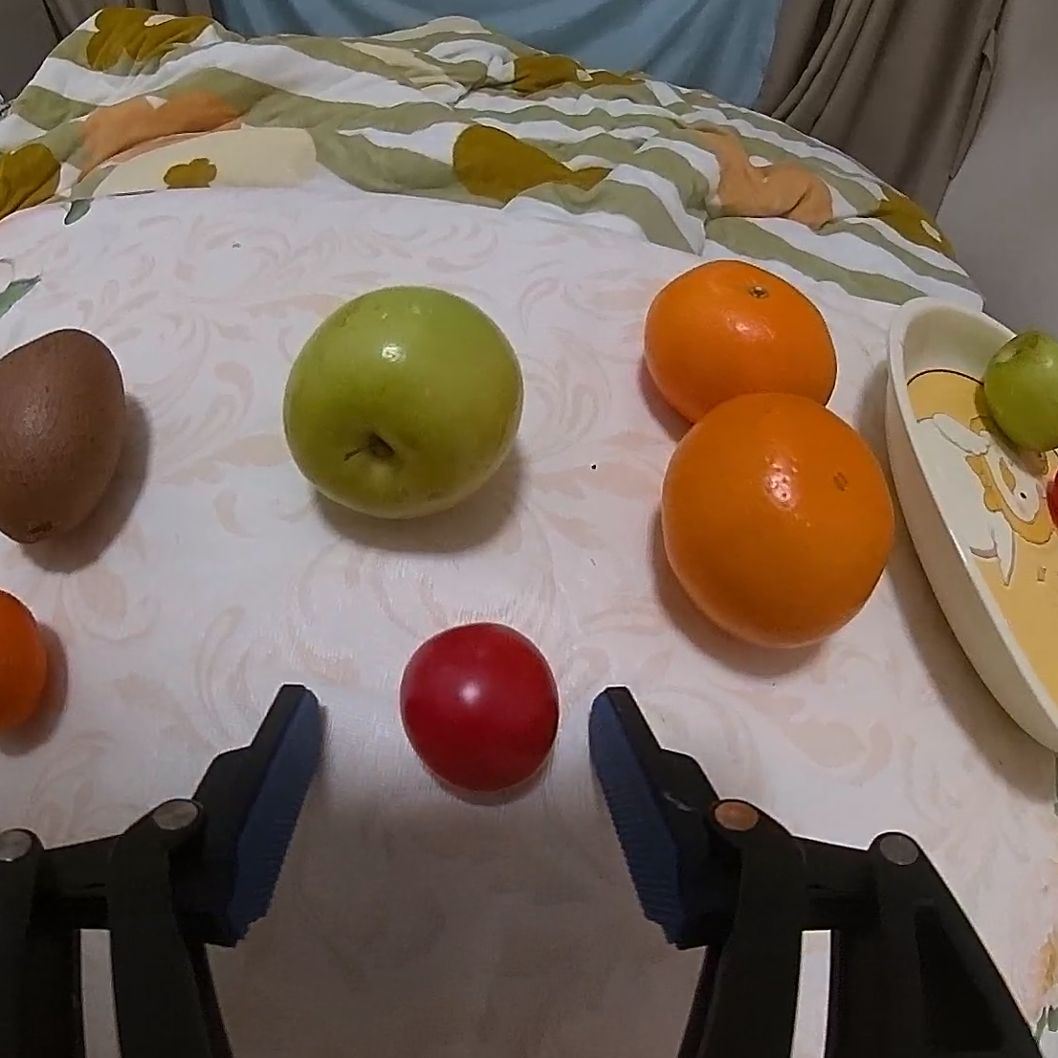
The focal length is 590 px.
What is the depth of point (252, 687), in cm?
12.7
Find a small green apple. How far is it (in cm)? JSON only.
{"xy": [404, 398], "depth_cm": 11.2}
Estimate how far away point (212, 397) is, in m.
0.166
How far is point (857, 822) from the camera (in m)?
0.112
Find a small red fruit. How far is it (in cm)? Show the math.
Position in the image: (478, 692)
Opposite edges: (454, 627), (507, 787)
Size in pixels = sqrt((507 - 454)^2 + (787 - 627)^2) = 169 px
Real size ≈ 3.2 cm
Distance = focal length * real size / size in pixels = 590 * 3.2 / 169 = 11.2 cm
